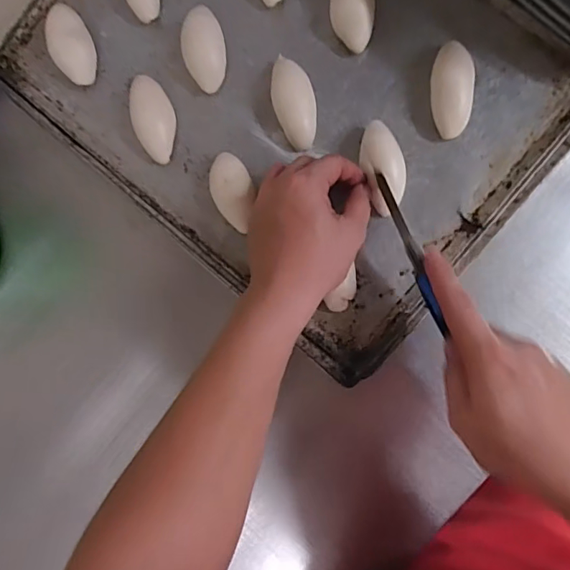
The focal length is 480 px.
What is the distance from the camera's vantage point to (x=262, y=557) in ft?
2.009

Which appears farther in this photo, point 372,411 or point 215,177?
point 372,411

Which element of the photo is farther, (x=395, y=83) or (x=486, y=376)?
(x=395, y=83)

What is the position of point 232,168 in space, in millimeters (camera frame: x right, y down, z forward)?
(-45, -102, 420)

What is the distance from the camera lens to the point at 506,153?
0.410 m

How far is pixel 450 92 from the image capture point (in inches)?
15.96

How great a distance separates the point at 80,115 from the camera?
1.518 feet

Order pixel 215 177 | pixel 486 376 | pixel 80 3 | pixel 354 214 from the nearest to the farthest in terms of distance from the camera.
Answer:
pixel 486 376 → pixel 354 214 → pixel 215 177 → pixel 80 3

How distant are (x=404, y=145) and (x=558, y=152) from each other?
0.422ft

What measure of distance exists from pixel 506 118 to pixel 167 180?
305 mm

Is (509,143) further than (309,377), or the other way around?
(309,377)

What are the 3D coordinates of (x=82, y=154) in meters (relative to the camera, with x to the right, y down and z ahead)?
(-0.192, -0.124, 0.456)

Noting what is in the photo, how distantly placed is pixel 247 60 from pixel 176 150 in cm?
10.6

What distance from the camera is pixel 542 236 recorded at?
1.412ft

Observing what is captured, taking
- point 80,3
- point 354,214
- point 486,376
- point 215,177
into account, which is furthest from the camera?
point 80,3

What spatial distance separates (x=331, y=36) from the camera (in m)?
0.442

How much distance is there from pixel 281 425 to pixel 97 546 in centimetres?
23.0

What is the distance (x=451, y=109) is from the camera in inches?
15.96

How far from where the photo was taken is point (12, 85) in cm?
46.6

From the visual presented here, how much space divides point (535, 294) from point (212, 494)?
0.325 metres

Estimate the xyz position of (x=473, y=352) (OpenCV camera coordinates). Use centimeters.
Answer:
(12.3, 4.4, 31.3)

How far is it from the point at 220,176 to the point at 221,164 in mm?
12

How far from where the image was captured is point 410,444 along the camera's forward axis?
460mm
